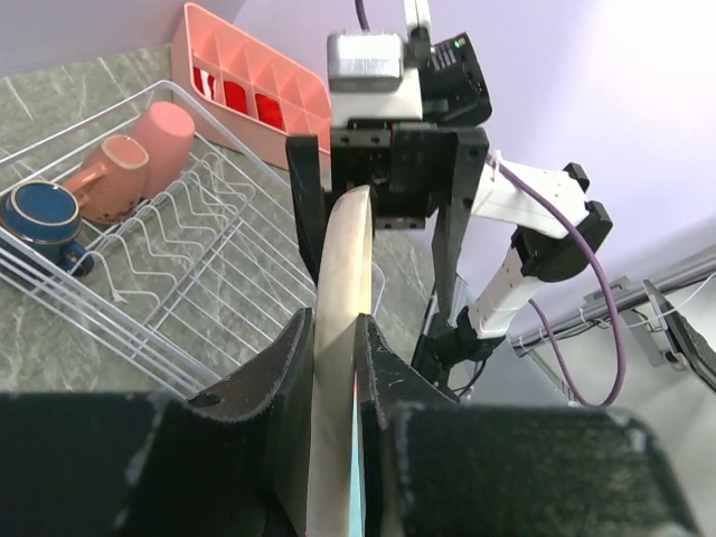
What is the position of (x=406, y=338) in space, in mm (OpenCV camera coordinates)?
(95, 126, 827)

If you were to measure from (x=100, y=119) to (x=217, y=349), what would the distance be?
1.175 feet

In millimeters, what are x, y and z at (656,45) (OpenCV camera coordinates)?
(499, -377, 722)

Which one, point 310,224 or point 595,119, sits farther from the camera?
point 595,119

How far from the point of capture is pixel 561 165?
34.30 inches

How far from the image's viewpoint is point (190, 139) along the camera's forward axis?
518 millimetres

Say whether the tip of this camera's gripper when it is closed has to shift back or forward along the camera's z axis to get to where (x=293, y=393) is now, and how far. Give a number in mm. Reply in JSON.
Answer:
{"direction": "back", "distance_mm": 69}

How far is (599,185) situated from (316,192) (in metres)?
0.78

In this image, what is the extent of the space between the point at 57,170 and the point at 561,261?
61.9 cm

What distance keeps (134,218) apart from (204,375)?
0.21 m

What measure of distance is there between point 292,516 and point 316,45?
0.97 meters

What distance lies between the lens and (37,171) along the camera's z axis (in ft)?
1.53

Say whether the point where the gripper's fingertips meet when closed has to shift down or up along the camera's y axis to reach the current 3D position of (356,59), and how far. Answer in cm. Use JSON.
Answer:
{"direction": "up", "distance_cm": 13.4}

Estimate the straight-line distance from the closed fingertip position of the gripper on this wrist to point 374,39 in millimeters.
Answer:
169

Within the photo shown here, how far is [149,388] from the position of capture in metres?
0.47

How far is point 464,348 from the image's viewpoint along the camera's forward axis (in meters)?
0.79

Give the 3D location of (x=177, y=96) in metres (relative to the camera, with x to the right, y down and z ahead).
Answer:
(-0.280, -0.273, 0.680)

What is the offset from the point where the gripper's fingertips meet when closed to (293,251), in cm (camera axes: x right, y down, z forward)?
(-9.9, -5.1, 58.3)

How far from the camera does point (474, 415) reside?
0.108 ft

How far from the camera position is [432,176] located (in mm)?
307

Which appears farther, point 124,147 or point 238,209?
point 238,209

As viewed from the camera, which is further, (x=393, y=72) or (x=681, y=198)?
(x=681, y=198)

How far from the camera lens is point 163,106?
50.4cm

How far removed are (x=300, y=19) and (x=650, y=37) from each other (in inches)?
24.93

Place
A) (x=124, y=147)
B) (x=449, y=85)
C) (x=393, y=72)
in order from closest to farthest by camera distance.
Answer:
(x=393, y=72)
(x=449, y=85)
(x=124, y=147)

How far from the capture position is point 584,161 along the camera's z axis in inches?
33.60

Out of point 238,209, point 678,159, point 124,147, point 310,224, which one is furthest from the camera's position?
point 678,159
